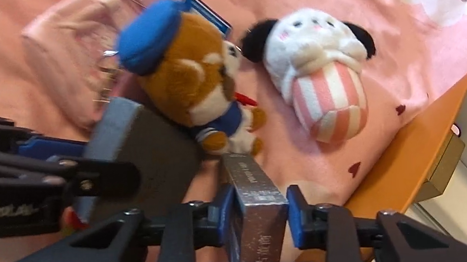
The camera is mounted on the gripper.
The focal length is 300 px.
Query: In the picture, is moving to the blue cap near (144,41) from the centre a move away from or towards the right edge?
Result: away from
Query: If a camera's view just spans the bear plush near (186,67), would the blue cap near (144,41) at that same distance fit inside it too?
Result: yes
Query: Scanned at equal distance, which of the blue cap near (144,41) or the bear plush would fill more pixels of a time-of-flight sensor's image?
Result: the bear plush
